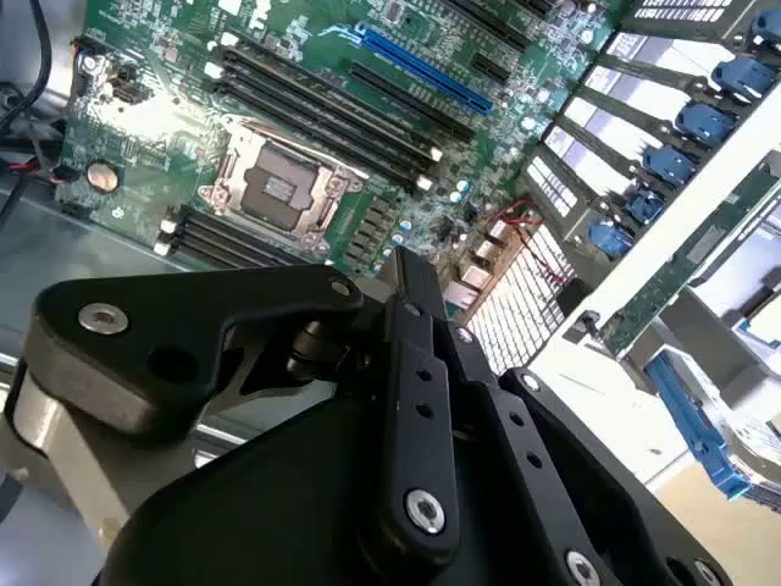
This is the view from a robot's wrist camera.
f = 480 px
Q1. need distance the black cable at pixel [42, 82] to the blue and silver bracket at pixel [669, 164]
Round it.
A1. 0.33 m.

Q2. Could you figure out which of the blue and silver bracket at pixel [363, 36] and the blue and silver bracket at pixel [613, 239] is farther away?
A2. The blue and silver bracket at pixel [363, 36].

